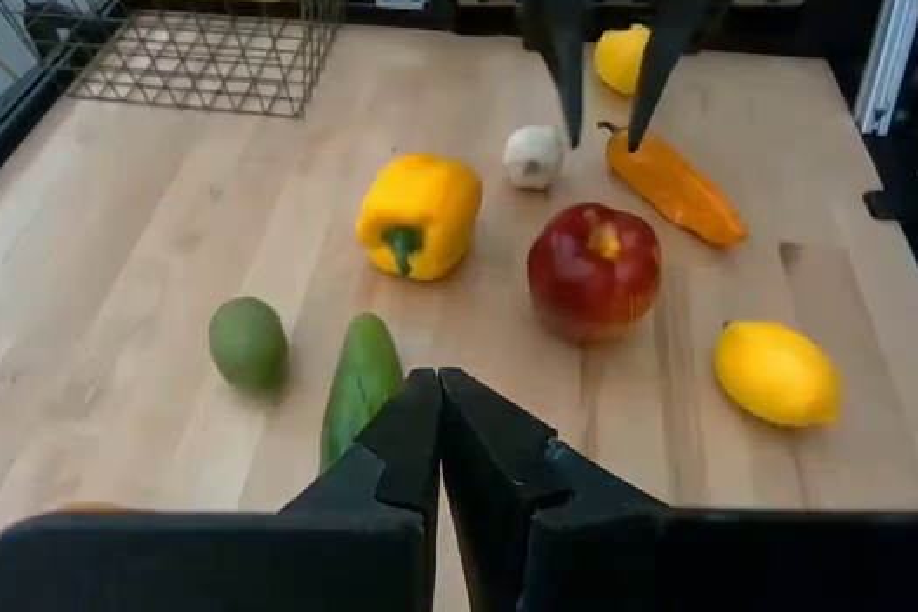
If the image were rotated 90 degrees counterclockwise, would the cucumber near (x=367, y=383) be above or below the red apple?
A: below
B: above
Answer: A: below
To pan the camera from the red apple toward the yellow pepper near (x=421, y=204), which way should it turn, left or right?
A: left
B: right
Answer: A: left
